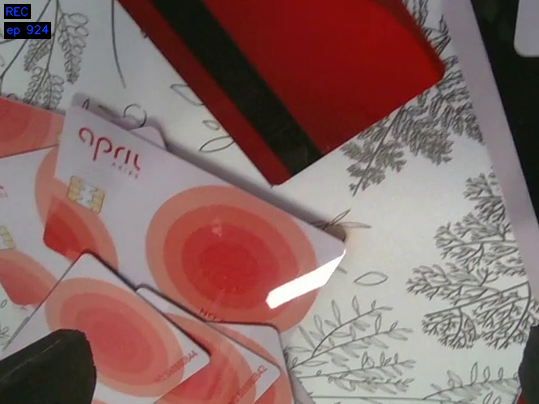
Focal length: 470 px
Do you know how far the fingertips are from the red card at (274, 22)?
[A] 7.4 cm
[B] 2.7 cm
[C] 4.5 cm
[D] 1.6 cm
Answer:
A
